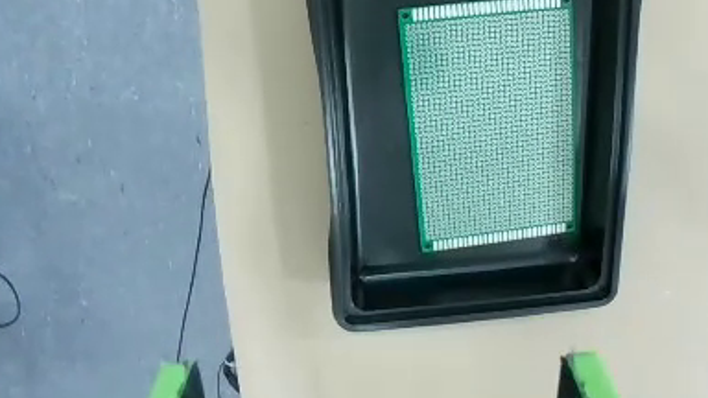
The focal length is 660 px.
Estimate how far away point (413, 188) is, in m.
0.313
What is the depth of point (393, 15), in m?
0.283
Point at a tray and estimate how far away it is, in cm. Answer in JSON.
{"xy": [625, 85], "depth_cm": 27.3}
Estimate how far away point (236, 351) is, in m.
0.341
